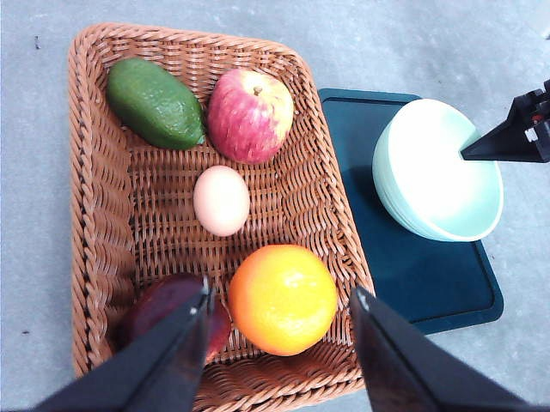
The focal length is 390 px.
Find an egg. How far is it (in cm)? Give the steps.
Position in the image: (222, 200)
Edges: (221, 166), (221, 236)
Span in the image = 236 - 166 = 70 px
Actual span ≈ 5.6 cm
Depth = focal length × actual span / span in the image = 390 × 5.6 / 70 = 31.2 cm
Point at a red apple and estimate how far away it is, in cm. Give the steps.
Position in the image: (251, 115)
Edges: (239, 161), (259, 72)
Span in the image = √((259 - 239)² + (161 - 72)²) = 91 px
Actual span ≈ 7.6 cm
Depth = focal length × actual span / span in the image = 390 × 7.6 / 91 = 32.6 cm
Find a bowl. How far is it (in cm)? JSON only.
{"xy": [434, 177], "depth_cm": 41.2}
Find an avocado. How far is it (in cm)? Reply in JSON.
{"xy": [155, 103], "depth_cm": 29.6}
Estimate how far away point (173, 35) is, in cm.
32.4
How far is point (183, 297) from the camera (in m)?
0.239
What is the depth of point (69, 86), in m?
0.276
